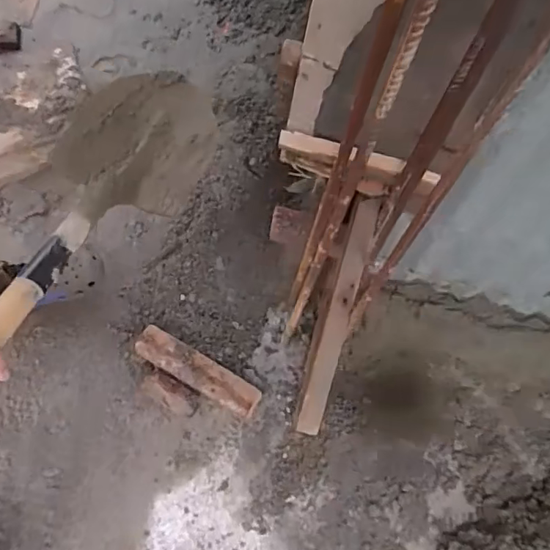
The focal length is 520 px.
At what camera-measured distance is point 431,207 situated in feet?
2.054

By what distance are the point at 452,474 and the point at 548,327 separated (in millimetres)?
391

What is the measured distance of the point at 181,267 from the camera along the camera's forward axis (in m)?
1.227

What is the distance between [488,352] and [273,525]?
1.992 feet

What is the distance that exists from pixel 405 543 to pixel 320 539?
0.171 metres

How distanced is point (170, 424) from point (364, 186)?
0.637m

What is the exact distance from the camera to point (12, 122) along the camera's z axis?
4.362 ft

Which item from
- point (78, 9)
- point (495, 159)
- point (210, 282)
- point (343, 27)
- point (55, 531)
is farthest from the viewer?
point (78, 9)

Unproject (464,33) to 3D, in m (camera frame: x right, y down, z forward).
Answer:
(0.244, -0.311, 0.666)

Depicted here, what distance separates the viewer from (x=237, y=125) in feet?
4.411

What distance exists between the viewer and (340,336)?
1006 mm

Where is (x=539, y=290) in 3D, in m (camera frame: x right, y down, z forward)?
(0.551, 0.031, 1.079)

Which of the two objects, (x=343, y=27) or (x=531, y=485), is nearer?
(x=343, y=27)

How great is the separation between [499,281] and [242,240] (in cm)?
58.6

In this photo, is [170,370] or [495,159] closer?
[495,159]

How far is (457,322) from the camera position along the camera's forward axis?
118.7 cm

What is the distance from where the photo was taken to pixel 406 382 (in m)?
1.177

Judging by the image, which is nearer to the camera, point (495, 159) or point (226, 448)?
point (495, 159)

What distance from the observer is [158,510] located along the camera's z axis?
103.1 centimetres

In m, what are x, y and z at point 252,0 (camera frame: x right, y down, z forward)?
(-0.067, -0.826, 1.556)

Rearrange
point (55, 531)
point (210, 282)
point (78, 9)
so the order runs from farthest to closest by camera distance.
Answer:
point (78, 9) → point (210, 282) → point (55, 531)

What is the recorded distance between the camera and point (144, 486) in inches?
41.25

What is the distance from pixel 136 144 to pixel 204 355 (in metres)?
0.485
